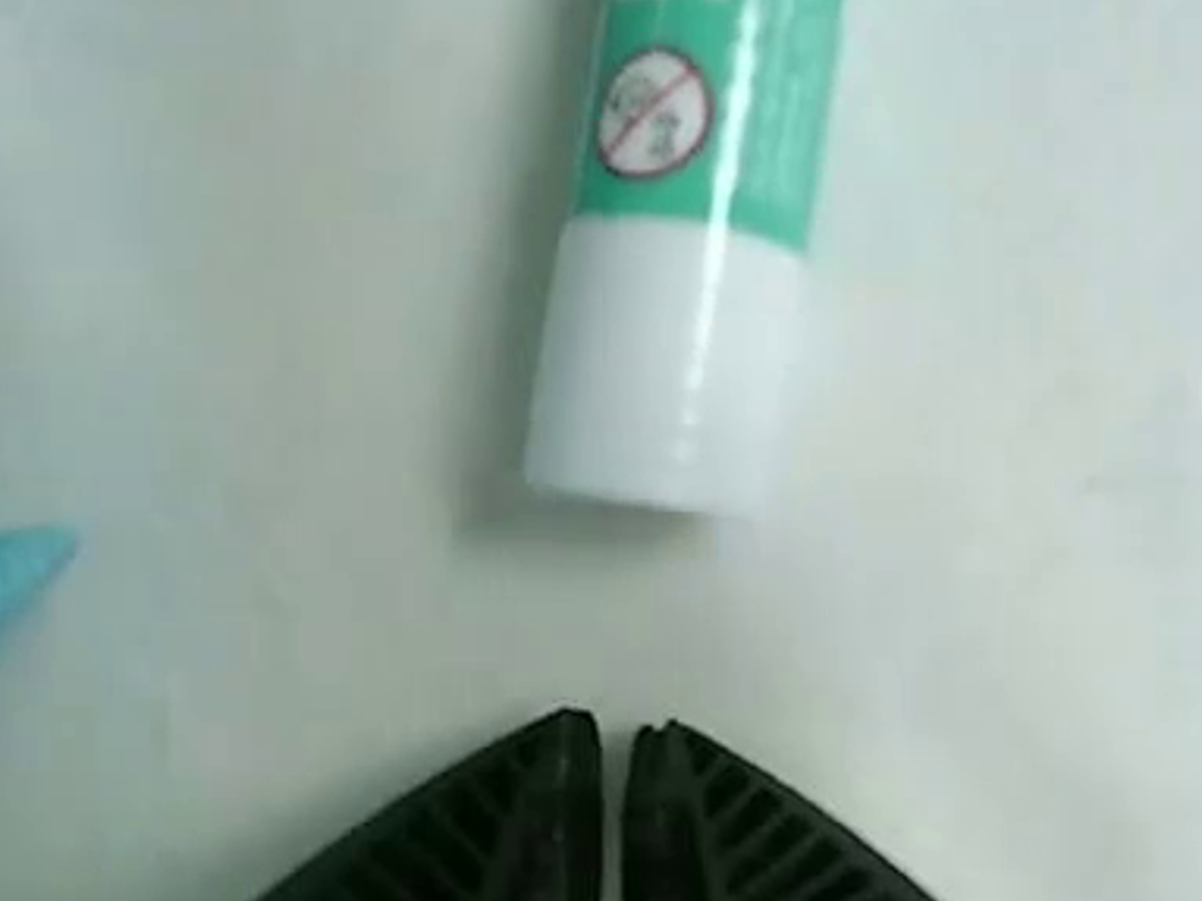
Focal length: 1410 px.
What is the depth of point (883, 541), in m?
0.14
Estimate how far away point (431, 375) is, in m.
0.14
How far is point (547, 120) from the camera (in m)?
0.14
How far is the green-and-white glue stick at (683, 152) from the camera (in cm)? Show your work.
Real size ≈ 2.3 cm
Edges: (582, 134), (823, 177)
Size in the image = √((823 - 582)² + (177 - 134)²) = 245 px
Depth = focal length × real size / size in the image = 1410 × 2.3 / 245 = 13.2 cm
